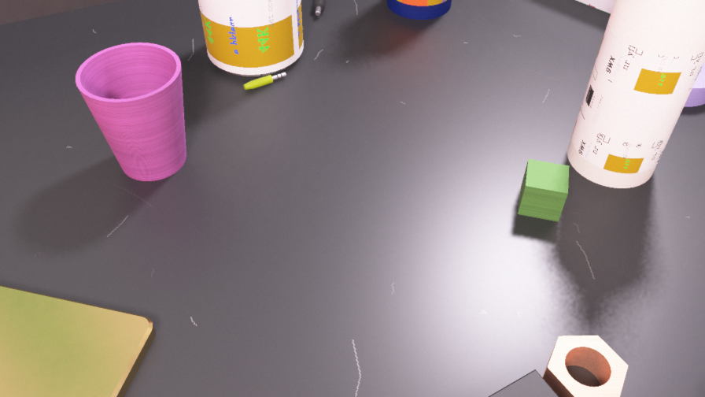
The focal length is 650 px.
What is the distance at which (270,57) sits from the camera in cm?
55.9

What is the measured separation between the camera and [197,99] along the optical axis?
55.1 centimetres

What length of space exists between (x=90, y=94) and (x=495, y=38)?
37.5 centimetres

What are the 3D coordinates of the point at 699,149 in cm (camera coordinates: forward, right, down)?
(51.0, 27.3, -3.9)

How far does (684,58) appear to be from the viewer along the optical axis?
399mm

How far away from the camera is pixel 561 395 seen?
35.1cm

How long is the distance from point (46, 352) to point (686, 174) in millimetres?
455

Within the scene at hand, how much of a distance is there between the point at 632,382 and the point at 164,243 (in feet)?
1.00

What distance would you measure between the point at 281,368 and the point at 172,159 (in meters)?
0.19

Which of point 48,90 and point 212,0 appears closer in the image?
point 212,0

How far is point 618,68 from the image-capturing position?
16.57 inches

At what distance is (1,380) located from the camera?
35.5 cm

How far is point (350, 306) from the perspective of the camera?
1.326 feet

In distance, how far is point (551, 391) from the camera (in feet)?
1.01

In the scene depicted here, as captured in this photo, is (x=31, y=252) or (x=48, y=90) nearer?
(x=31, y=252)

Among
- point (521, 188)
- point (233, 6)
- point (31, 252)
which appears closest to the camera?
point (31, 252)

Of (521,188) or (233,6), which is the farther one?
(233,6)

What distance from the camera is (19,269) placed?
16.66 inches

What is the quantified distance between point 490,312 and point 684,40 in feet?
0.66

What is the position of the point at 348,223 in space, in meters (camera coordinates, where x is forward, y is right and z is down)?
(0.453, -0.003, 0.017)

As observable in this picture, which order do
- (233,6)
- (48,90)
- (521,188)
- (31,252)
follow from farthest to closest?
1. (48,90)
2. (233,6)
3. (521,188)
4. (31,252)

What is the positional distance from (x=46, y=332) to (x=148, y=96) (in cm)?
15.7

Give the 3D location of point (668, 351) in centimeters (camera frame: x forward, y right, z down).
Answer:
(38.3, 18.7, 9.0)
